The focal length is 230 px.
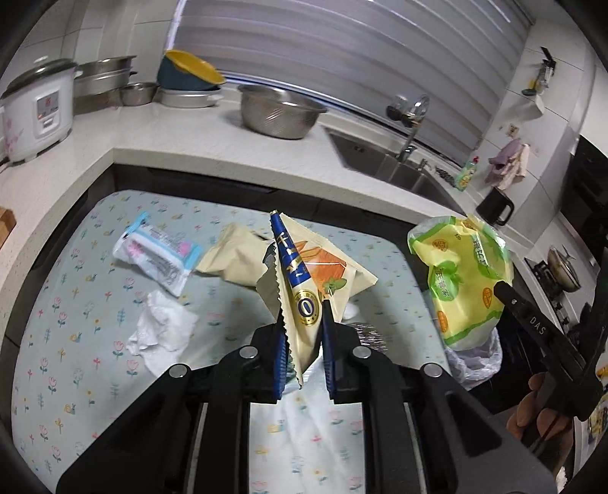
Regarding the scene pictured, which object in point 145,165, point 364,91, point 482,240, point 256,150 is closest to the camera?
point 482,240

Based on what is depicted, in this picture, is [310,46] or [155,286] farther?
[310,46]

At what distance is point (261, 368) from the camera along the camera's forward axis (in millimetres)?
74

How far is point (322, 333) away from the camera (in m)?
0.099

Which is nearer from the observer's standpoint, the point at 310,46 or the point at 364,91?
the point at 310,46

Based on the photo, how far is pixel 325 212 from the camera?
54.7 centimetres

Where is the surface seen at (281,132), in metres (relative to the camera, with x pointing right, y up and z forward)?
(-0.064, 0.307, 0.577)

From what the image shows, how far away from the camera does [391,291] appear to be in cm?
40.6

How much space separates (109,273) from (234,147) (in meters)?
0.368

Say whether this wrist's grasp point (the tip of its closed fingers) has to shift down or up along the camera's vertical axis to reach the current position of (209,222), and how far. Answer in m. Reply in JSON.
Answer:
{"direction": "up", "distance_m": 0.077}

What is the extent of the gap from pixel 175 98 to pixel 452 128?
4.271 ft

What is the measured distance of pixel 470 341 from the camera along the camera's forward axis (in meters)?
0.198

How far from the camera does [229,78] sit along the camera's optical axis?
73.8 cm

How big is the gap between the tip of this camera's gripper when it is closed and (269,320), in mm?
182

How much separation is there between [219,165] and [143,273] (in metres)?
0.255

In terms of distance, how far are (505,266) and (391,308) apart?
0.214 meters

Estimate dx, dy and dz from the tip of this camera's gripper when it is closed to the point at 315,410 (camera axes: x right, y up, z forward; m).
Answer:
(0.013, -0.155, 0.093)

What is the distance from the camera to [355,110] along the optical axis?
2.978ft

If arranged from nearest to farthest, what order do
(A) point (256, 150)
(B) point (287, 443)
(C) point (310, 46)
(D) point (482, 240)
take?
1. (B) point (287, 443)
2. (D) point (482, 240)
3. (A) point (256, 150)
4. (C) point (310, 46)

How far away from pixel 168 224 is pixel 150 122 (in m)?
0.368

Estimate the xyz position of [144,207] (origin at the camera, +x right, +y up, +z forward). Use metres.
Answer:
(-0.302, 0.074, 0.361)

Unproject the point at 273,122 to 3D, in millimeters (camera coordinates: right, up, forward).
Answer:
(-83, 324, 547)

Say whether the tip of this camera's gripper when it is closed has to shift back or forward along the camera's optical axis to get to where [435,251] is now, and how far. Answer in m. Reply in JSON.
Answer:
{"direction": "forward", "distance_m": 0.108}

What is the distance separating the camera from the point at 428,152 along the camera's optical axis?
3.479 feet

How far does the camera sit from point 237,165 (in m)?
0.430

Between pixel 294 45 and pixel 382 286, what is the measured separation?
940 mm

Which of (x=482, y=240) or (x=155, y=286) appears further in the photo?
(x=155, y=286)
